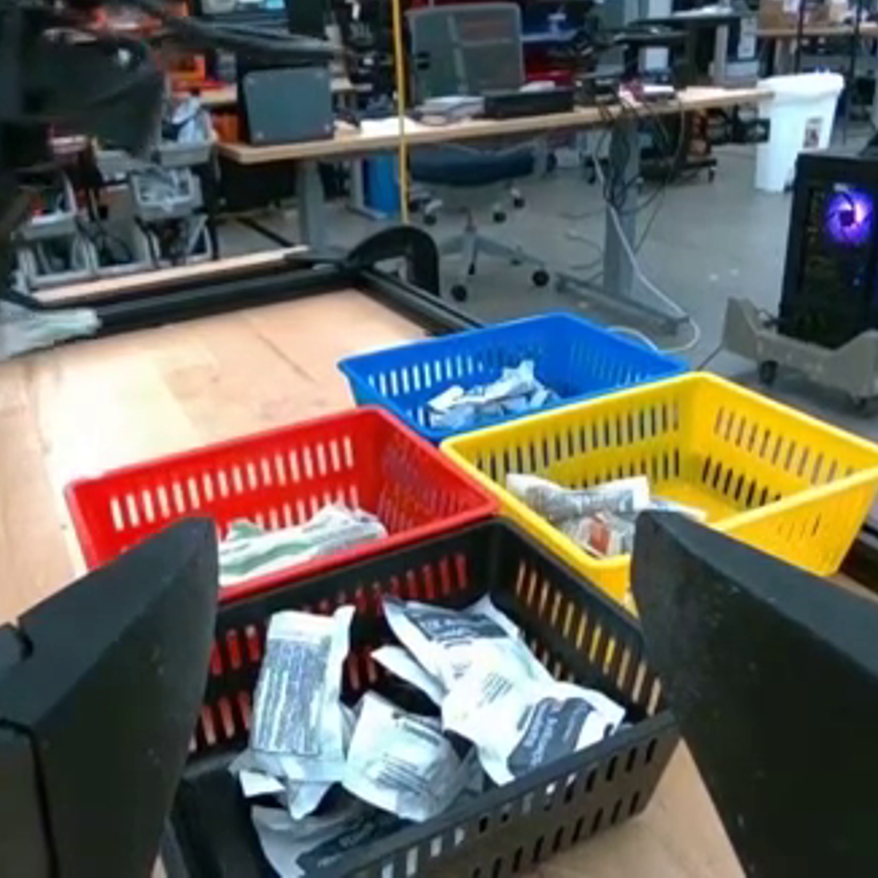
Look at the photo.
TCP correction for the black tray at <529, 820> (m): right by 0.042, down by 0.136
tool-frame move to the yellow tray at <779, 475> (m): right by 0.186, down by 0.112, forward by 0.257
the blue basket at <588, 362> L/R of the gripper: right
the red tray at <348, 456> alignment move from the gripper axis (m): left by 0.005, down by 0.118
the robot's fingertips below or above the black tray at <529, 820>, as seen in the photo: above
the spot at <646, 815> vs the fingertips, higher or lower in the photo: lower
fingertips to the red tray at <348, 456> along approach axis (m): 0.291
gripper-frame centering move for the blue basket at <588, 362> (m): right by 0.133, down by 0.100
